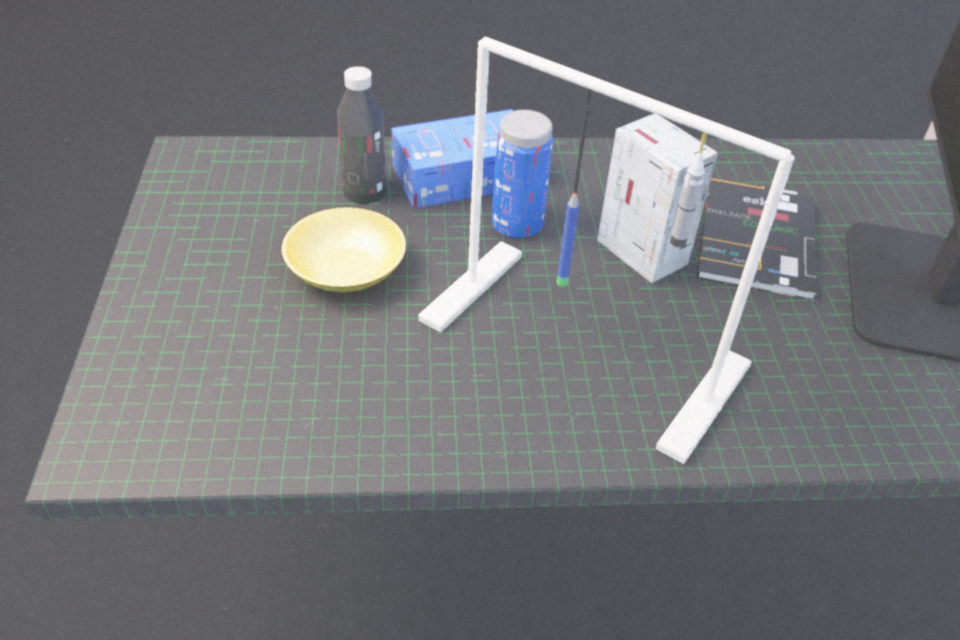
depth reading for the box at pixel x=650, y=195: 99.5cm.
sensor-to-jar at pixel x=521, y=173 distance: 103.1cm.
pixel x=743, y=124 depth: 266.8cm.
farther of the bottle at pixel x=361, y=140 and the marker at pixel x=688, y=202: The bottle.
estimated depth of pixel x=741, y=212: 114.3cm.
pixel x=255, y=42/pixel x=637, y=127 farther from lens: Pixel x=255, y=42.
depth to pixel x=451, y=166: 111.3cm.
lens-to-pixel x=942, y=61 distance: 115.2cm.
